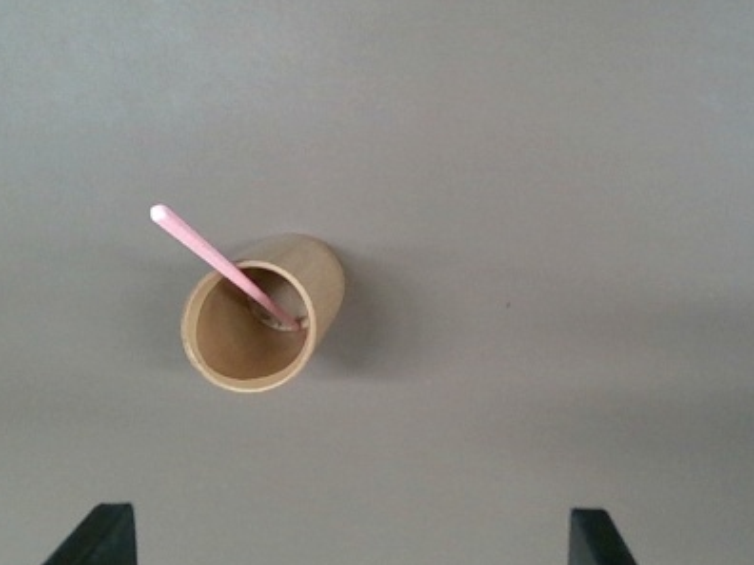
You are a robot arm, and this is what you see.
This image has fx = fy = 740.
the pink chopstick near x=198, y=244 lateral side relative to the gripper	left
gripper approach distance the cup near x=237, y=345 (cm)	32.8
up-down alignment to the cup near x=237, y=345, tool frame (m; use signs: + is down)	0.037
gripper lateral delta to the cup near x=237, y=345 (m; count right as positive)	-0.101
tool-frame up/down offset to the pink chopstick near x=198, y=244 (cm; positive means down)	-4.3
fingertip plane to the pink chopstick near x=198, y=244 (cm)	20.9
